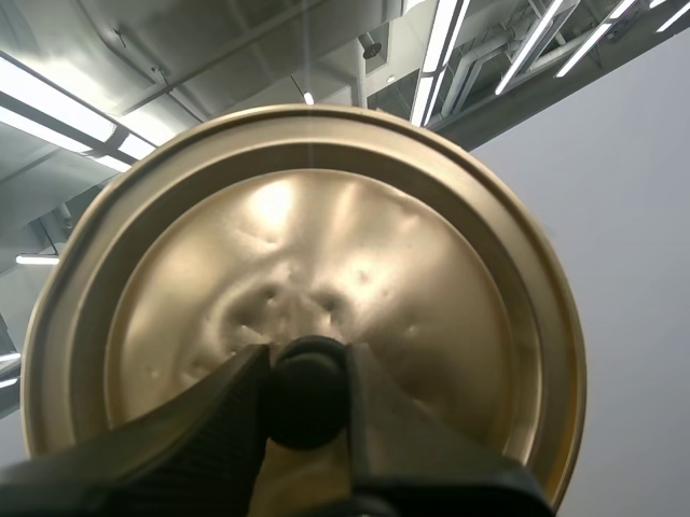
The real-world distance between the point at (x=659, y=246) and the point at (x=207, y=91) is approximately 7.2 ft.
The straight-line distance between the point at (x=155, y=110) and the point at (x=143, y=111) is 0.2 ft.
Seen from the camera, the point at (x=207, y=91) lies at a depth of 7.1 ft.
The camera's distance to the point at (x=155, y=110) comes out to 6.9 ft.
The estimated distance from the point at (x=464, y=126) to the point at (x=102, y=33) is 9.1 ft.
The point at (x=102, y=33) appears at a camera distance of 5.4 ft.
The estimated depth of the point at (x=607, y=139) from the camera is 1.4 ft.
